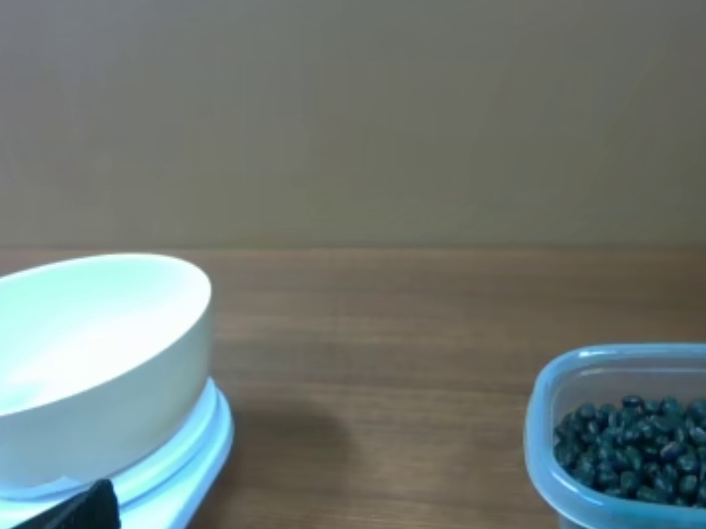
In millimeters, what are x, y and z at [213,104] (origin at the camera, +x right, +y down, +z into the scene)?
(-127, -149, 628)

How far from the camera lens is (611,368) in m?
0.308

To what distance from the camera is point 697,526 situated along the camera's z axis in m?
0.209

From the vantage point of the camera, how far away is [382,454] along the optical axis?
0.374m

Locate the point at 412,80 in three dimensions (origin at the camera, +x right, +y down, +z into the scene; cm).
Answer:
(5.4, -16.0, 56.7)

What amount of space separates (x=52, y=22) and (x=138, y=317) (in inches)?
14.27

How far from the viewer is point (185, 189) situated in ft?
2.218

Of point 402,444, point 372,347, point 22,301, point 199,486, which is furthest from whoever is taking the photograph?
point 372,347

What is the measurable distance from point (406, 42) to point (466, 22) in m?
0.053

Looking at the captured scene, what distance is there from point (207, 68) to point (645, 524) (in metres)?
0.535

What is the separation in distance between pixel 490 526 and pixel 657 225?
366 millimetres

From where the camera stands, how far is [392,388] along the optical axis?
1.410ft

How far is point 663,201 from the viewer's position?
1.811ft

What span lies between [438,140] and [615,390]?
330mm

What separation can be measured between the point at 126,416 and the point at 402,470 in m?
0.149

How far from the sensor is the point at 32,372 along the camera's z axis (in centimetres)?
41.1

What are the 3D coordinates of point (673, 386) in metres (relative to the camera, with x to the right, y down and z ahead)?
(0.160, 0.061, 0.304)

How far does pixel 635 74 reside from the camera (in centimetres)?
51.4

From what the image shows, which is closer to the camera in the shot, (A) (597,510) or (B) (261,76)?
(A) (597,510)

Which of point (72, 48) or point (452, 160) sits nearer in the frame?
point (452, 160)

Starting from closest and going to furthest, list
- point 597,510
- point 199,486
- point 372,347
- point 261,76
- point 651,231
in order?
point 597,510
point 199,486
point 372,347
point 651,231
point 261,76

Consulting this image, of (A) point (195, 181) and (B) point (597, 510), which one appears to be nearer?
(B) point (597, 510)

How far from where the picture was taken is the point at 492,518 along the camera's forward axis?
1.041 feet
